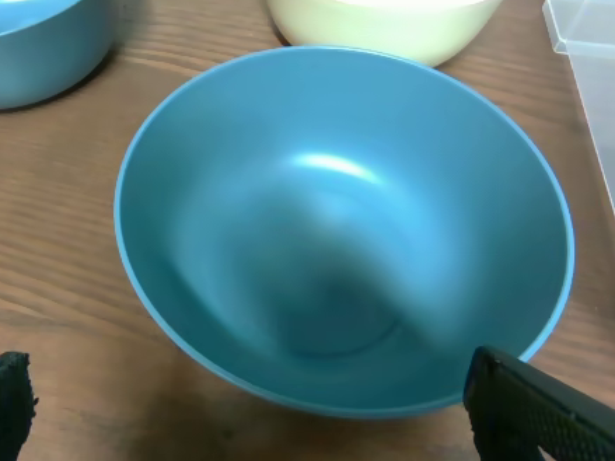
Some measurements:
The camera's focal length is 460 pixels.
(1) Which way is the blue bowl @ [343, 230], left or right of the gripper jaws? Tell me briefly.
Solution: The blue bowl @ [343, 230] lies to the gripper's right.
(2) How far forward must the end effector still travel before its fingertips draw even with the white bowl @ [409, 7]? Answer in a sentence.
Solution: Measured along the approach axis, the fingertips are short of the white bowl @ [409, 7] by 19.0 cm.
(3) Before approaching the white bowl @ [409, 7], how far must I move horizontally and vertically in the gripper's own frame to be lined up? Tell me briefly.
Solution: You'd move 9.0 cm right and 6.4 cm up.
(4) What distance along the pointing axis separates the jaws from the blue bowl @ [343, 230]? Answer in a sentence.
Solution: In the pointing direction, the distance still to close between the jaws and the blue bowl @ [343, 230] is 13.1 cm.
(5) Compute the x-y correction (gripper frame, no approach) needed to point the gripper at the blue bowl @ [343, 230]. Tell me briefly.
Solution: Shift 5.3 cm right and 3.7 cm down.
